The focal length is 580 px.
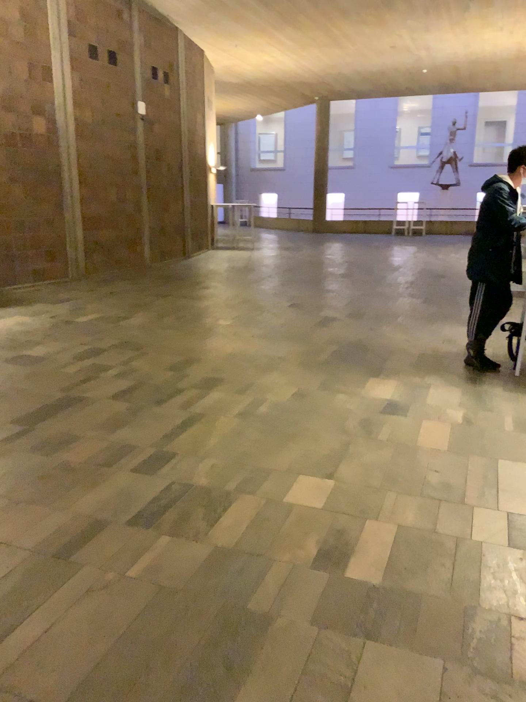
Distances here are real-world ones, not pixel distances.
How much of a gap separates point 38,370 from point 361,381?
2.56 meters

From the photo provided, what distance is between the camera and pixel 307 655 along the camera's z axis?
6.16 ft

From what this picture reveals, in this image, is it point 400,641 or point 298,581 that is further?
point 298,581

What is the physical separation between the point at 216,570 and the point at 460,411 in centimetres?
231

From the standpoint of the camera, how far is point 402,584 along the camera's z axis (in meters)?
2.22

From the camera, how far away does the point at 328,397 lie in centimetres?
417

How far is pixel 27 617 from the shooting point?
2051 millimetres

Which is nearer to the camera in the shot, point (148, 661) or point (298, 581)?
point (148, 661)

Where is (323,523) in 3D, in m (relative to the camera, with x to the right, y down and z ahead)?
(0.28, 0.81, 2.63)

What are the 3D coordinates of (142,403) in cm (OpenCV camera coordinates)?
(-83, 42, 407)

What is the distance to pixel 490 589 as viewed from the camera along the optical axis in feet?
7.18

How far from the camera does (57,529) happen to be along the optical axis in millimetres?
2572

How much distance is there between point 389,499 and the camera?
2840 mm

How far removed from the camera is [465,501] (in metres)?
2.81

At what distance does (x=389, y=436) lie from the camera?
356 centimetres

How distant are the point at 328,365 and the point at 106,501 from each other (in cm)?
248

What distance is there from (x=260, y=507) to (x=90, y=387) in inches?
81.8

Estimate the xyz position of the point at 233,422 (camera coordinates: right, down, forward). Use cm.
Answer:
(-19, 51, 378)

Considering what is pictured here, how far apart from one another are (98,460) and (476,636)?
2.10 metres

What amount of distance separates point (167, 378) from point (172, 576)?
7.85 feet
